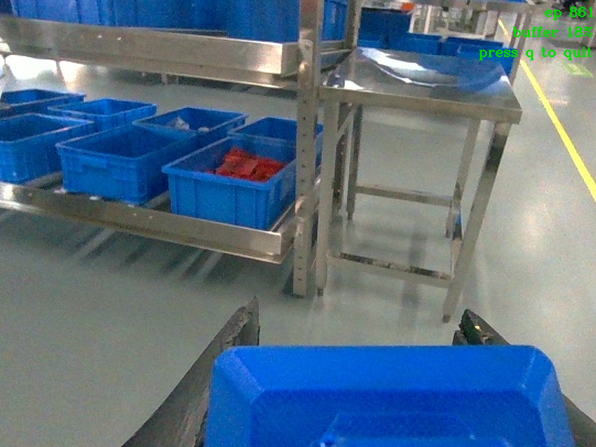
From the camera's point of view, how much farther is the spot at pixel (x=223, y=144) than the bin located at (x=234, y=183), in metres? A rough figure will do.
That's about 0.4 m.
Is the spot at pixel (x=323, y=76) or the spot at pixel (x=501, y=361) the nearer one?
The spot at pixel (x=501, y=361) is closer.
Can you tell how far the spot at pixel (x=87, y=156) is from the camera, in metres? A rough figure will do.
The camera is 1.5 m from the spot at pixel (x=87, y=156).
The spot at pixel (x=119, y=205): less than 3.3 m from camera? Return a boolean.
True
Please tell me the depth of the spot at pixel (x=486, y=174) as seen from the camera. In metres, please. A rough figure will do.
Looks like 1.2 m.
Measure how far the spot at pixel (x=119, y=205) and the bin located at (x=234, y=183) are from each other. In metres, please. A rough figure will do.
0.4 m or so.
